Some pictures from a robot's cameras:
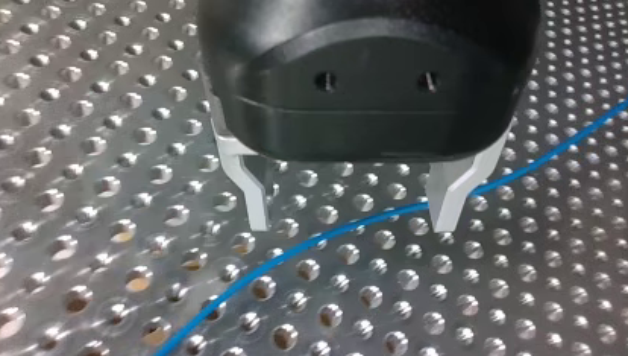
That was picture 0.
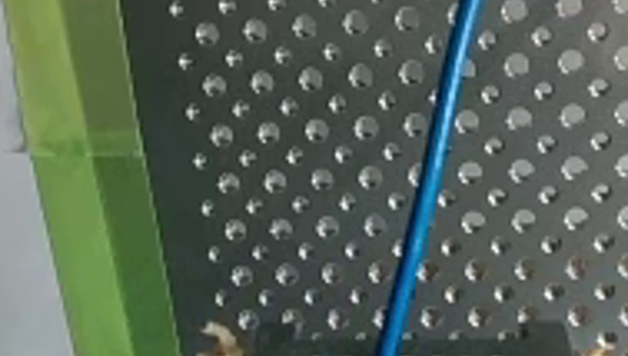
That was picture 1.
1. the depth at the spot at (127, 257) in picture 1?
Roughly 43.5 centimeters.
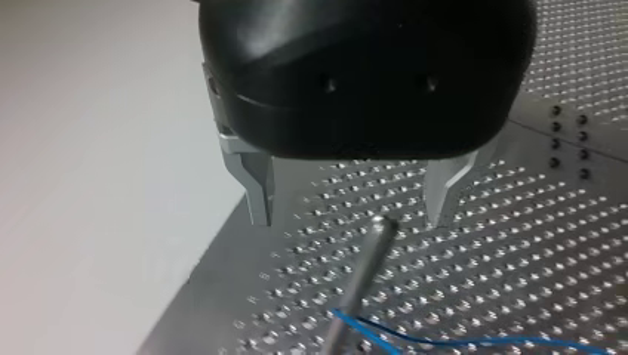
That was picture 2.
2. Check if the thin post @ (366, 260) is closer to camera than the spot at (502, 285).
Yes
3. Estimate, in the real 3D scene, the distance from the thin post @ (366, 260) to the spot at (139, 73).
About 37.9 centimeters, straight-line.
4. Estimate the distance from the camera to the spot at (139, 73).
I'd say 47.1 centimeters.
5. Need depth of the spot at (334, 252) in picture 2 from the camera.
The spot at (334, 252) in picture 2 sits about 35.1 centimeters away.
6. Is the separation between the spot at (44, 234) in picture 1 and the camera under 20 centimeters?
No
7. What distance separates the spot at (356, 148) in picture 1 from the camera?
Looks like 39.6 centimeters.
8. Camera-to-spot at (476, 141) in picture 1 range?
I'd say 38.3 centimeters.
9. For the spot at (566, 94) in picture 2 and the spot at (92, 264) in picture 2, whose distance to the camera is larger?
The spot at (566, 94) in picture 2 is the farther one.
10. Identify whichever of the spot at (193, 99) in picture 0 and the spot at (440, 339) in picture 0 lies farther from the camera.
The spot at (193, 99) in picture 0 is deeper.
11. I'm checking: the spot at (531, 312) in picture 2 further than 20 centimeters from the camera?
Yes
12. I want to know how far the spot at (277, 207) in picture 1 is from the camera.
That's 41.1 centimeters.
